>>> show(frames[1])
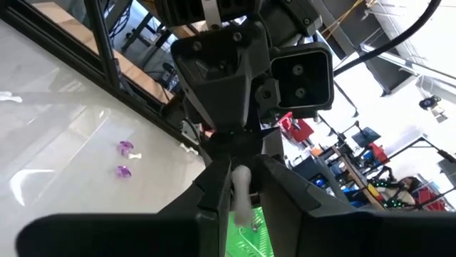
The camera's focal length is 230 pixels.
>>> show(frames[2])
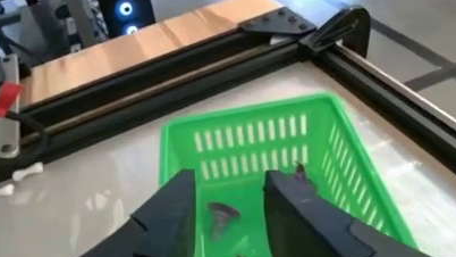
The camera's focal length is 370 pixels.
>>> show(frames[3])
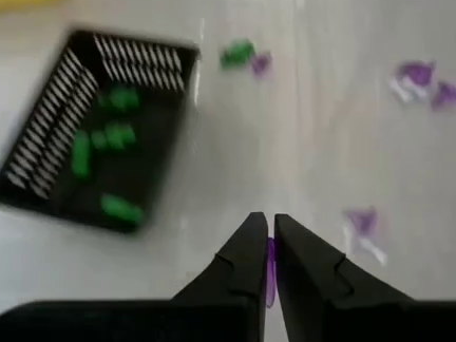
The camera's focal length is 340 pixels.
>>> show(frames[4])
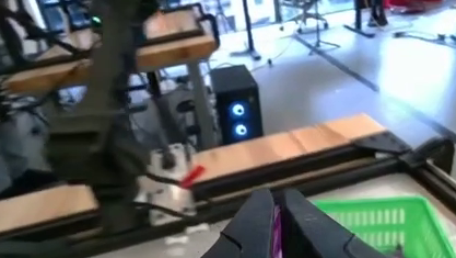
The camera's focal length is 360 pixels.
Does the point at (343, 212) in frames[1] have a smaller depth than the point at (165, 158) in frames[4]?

yep

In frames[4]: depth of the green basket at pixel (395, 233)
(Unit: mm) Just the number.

329

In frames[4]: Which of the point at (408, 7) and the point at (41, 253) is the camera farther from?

point at (408, 7)

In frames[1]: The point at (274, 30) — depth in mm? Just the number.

218

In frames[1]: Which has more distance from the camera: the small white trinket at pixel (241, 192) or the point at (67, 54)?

point at (67, 54)

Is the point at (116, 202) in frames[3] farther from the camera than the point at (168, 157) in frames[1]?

nope

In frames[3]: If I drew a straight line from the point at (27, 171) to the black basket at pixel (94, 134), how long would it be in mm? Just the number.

61

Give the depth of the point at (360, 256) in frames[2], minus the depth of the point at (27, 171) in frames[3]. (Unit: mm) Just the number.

-195

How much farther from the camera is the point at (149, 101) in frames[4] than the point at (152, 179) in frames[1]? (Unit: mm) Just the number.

2509

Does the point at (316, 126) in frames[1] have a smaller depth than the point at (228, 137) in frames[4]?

nope

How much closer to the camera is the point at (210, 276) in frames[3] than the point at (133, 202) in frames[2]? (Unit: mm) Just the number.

200

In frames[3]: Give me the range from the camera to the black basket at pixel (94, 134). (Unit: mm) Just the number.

298

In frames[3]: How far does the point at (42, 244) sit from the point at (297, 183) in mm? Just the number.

208

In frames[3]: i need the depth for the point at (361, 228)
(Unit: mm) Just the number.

264

